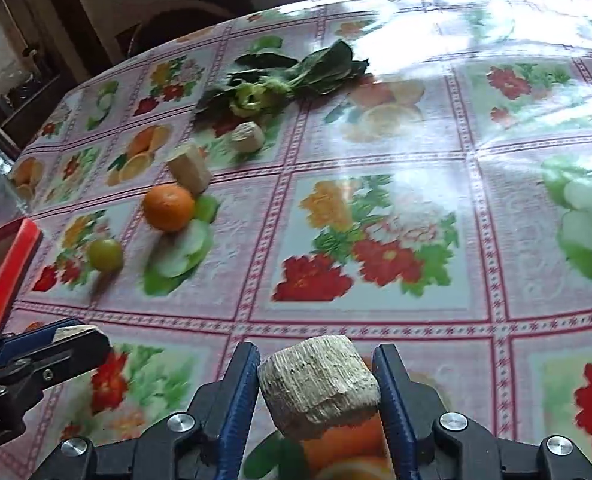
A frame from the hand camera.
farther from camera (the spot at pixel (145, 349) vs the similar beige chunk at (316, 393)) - the spot at pixel (145, 349)
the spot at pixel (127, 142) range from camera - 381 mm
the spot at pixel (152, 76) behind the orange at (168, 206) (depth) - 198 mm
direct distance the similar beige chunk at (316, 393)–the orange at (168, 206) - 174 mm
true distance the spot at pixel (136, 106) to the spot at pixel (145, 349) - 344 mm
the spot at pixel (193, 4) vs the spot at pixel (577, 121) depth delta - 1226 mm
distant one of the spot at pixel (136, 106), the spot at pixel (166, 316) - the spot at pixel (136, 106)
